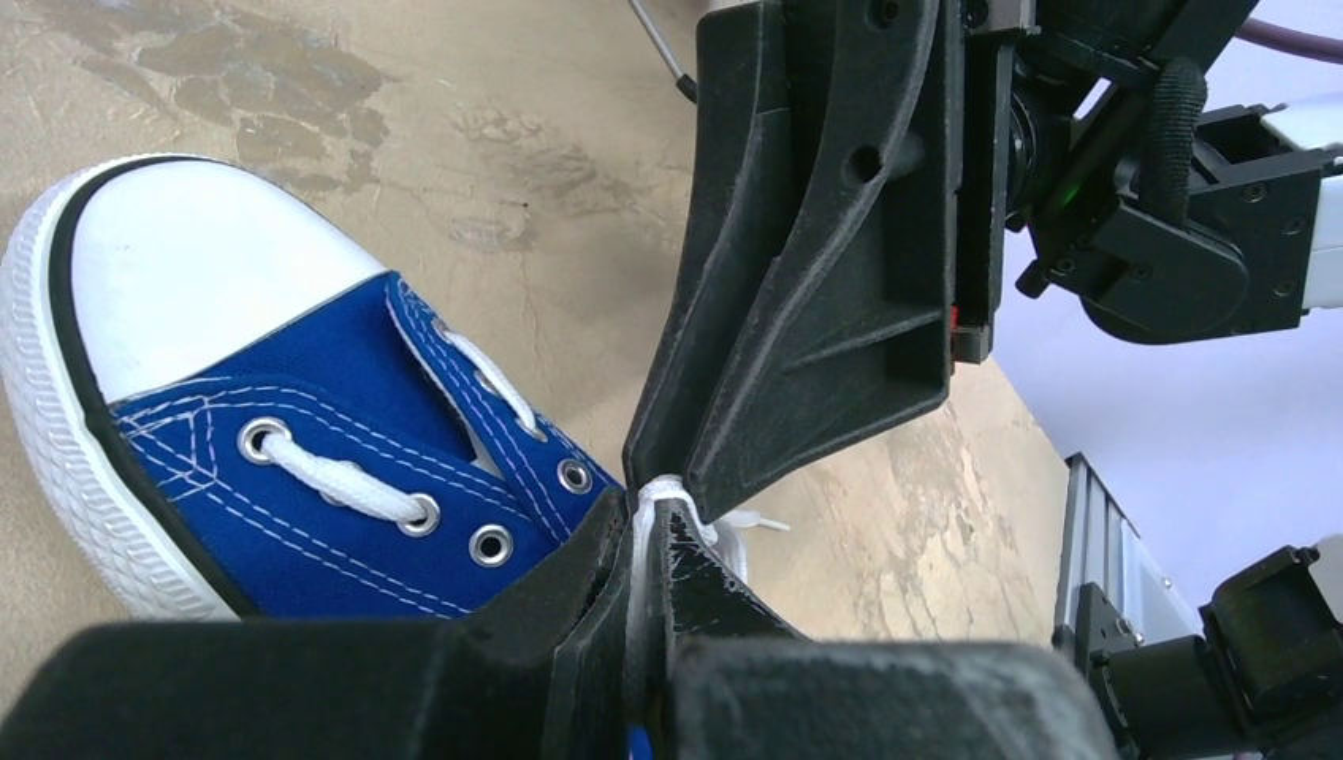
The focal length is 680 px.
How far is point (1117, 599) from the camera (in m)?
0.536
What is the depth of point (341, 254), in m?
0.165
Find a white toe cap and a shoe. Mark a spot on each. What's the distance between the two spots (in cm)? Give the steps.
White toe cap: at (208, 260), depth ≈ 14.3 cm
Shoe: at (300, 463), depth ≈ 13.6 cm
Gap in the image plane ≈ 4.8 cm
Depth gap = 14.3 - 13.6 = 0.7 cm
Straight-line distance = √(gap in the image plane² + depth gap²) = √(4.8² + 0.7²) = 4.9 cm
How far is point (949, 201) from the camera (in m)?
0.152
